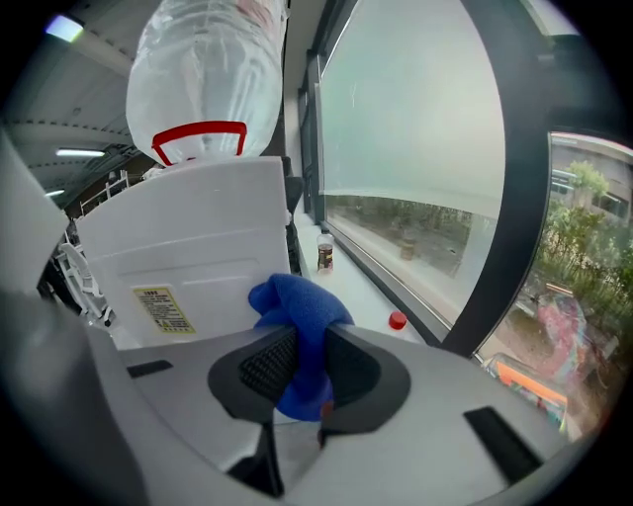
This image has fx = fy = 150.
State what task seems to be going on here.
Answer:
Wiping with a cloth
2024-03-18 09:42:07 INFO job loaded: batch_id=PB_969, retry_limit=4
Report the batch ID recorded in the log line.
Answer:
The batch ID is PB_969.
The spot @ <397, 320> is how far from the camera, in inches?
Answer:
9.4 inches.
Of the cloth @ <297, 312> and the spot at <300, 117>, which is a longer way from the camera?
Answer:
The spot at <300, 117>.
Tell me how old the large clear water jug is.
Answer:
Can't tell from the photo
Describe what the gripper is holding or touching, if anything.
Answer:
The gripper is holding a blue cloth.
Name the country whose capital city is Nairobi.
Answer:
Kenya
